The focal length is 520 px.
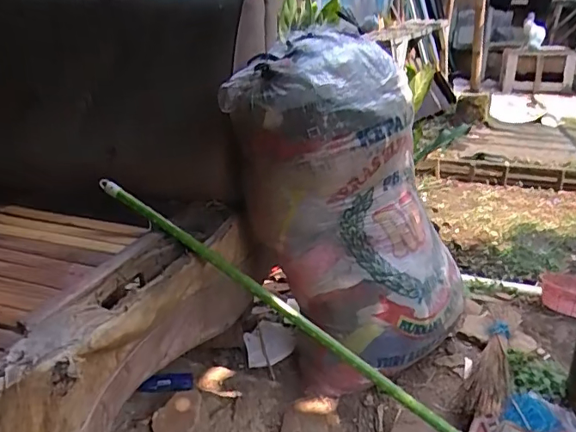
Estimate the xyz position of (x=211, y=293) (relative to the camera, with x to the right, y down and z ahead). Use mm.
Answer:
(-150, 151, 1003)

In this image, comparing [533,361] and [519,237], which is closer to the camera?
[533,361]

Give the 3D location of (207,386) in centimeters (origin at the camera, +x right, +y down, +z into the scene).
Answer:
(-16.6, 35.3, 106.7)

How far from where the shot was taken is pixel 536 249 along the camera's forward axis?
2.134 m

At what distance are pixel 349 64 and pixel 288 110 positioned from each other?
150 millimetres

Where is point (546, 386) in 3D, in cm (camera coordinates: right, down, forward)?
(52.4, 34.6, 104.7)

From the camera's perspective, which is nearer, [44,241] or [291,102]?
[291,102]

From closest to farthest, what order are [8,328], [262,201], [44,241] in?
[8,328] < [44,241] < [262,201]

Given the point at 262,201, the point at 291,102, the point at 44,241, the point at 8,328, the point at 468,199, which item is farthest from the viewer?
the point at 468,199

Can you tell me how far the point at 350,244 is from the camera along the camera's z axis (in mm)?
979

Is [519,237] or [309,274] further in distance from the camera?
[519,237]

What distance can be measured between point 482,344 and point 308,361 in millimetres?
417

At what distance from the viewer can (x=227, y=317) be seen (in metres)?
1.066

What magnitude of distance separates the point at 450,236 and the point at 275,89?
1.645 metres

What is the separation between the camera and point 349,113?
2.803 feet

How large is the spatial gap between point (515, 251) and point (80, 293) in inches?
73.75

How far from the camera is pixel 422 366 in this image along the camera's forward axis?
1.136 meters

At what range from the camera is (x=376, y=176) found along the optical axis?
0.954 meters

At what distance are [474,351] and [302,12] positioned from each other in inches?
41.63

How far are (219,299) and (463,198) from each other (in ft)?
6.720

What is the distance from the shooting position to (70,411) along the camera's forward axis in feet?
2.151

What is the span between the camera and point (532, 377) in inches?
42.37

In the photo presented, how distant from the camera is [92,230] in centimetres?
95.7
